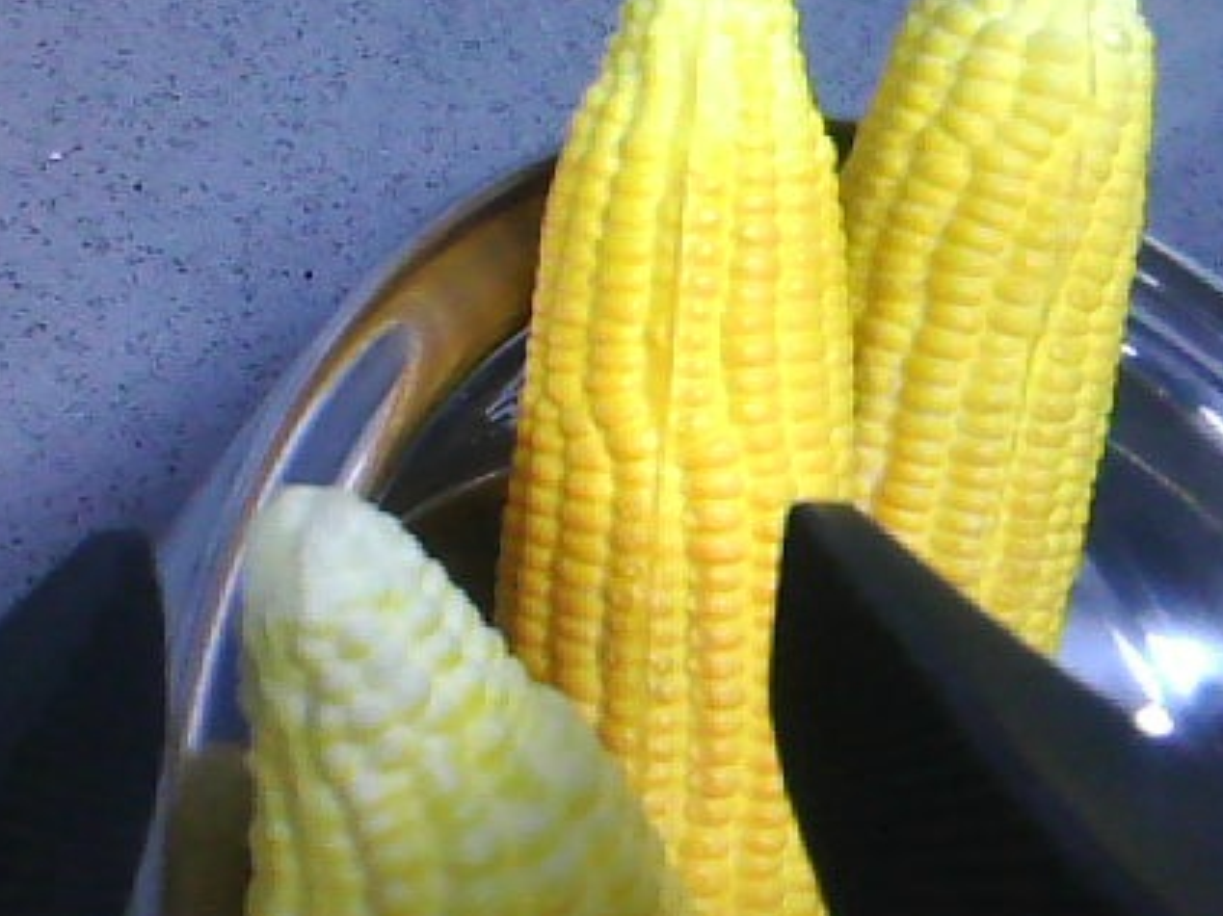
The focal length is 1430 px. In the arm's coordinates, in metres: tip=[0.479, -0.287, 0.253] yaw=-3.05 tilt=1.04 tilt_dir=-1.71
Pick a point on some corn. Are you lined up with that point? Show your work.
Corn: pixel (689, 356)
Going straight down, the gripper lands at: (421, 649)
Gap right in the image ≈ 0.044 m
Gap up in the image ≈ 0.052 m
Image right, in the arm's axes = (cos(yaw), sin(yaw)) = (cos(-3.05), sin(-3.05)) = (-0.996, -0.091)
Image up, in the arm's axes = (-sin(yaw), cos(yaw)) = (0.091, -0.996)
Move = gap right × image right + gap up × image up = 0.044 × (-0.996, -0.091) + 0.052 × (0.091, -0.996) = (-0.039, -0.056) m
Target = tip + move = (0.479, -0.287) + (-0.039, -0.056) = (0.440, -0.343) m
Distance to move = √((-0.039)² + (-0.056)²) = 0.068 m
Lined up (within 0.02 m)? 0.068 ≥ 0.02, so no
